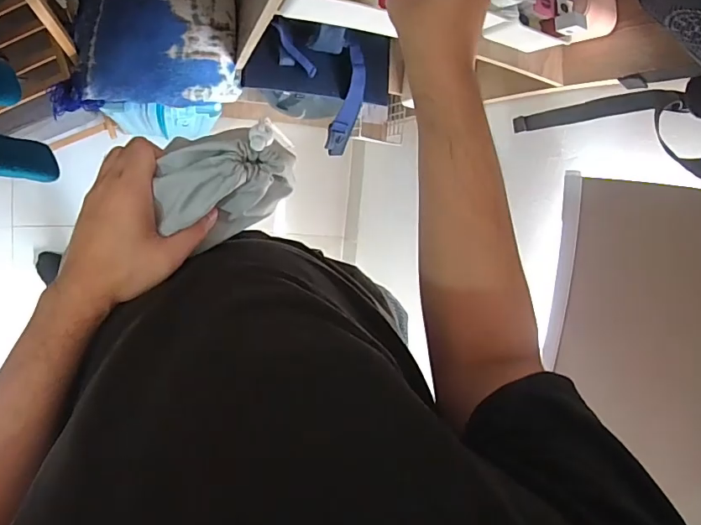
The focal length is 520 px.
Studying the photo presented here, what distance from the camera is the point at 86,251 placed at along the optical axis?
13.97 inches

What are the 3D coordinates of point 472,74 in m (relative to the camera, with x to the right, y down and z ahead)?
(0.102, -0.147, 0.381)

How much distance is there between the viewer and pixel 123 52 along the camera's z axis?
2.118ft

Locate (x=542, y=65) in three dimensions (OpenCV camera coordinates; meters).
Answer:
(0.256, -0.251, 0.593)

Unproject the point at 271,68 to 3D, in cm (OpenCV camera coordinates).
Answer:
(-10.6, -30.2, 75.4)

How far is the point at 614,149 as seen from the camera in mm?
544

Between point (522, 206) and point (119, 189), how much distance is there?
0.561m

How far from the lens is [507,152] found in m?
0.726

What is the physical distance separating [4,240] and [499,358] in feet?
4.198

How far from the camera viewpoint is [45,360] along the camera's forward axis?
1.043 feet

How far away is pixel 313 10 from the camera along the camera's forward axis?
45.6 cm

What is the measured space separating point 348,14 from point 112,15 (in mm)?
388

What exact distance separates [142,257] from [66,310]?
71mm

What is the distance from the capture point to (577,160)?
59.9 centimetres

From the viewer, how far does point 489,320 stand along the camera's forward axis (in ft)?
1.210

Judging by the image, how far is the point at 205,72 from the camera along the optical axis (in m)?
0.699
